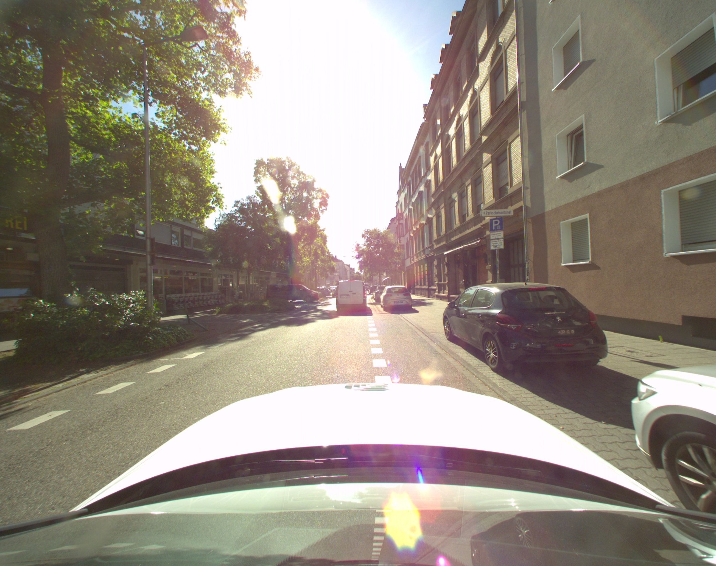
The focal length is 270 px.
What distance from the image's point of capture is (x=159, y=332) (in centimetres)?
715

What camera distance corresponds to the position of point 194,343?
7998mm

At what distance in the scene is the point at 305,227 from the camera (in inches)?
1231

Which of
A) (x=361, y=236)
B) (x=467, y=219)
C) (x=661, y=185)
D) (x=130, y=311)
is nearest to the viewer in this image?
(x=661, y=185)

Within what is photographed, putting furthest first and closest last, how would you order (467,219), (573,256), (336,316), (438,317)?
1. (467,219)
2. (336,316)
3. (438,317)
4. (573,256)

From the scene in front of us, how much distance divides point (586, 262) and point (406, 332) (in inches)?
216

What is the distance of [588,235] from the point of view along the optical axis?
25.1 ft

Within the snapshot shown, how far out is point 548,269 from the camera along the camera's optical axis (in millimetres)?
9279

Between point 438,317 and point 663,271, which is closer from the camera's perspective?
point 663,271

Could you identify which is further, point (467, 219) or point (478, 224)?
point (467, 219)

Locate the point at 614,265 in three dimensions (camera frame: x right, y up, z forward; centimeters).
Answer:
(645, 41, 687)

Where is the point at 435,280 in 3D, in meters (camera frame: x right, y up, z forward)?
(6.67, 0.10, 24.73)

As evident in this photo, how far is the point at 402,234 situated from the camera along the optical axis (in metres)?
41.8

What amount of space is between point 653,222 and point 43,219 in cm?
1472

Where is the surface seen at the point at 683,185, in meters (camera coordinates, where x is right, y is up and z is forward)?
(6.51, 1.93, 5.44)

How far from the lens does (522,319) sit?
4.19 m

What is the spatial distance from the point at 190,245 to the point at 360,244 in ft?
55.9

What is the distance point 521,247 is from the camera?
40.8 ft

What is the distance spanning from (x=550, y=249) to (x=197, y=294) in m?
25.1

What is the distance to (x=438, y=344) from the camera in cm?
680

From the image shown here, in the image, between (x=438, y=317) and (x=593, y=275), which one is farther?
(x=438, y=317)

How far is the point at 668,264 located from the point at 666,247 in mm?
383

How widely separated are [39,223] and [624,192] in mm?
14743
